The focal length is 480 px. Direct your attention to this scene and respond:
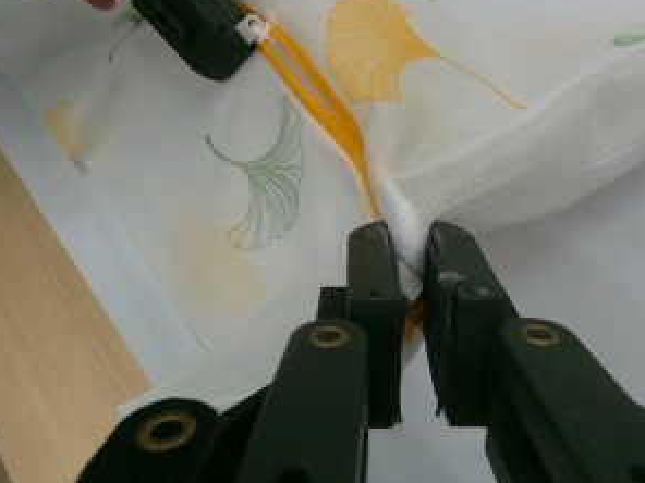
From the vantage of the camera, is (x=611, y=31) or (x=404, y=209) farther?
(x=611, y=31)

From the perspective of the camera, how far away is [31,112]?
268mm

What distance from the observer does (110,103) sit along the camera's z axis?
251 millimetres

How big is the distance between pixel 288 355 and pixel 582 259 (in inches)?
4.81

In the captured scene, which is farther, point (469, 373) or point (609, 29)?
point (609, 29)

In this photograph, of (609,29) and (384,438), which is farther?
(609,29)

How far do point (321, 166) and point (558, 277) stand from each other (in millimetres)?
92

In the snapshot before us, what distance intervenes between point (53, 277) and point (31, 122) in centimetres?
9.0

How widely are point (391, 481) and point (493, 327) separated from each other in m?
0.09

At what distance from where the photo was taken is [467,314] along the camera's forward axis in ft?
0.24

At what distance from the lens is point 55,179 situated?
243 millimetres

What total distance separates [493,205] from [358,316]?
6.1 cm

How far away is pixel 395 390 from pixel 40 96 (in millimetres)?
270

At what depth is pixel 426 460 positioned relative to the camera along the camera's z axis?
139mm

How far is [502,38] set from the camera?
7.58 inches

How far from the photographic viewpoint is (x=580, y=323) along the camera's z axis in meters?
0.14

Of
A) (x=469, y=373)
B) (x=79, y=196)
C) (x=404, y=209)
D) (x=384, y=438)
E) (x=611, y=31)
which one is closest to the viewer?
(x=469, y=373)

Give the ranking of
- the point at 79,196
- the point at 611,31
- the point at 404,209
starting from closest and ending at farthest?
the point at 404,209, the point at 611,31, the point at 79,196

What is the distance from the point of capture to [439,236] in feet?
0.31

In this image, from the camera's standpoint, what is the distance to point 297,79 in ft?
0.56

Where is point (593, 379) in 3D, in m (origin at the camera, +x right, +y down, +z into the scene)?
(0.035, 0.018, 0.057)

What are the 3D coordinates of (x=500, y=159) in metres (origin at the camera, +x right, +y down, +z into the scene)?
(0.042, -0.020, 0.109)

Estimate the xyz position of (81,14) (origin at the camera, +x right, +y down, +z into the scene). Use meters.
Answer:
(-0.134, -0.128, 0.285)
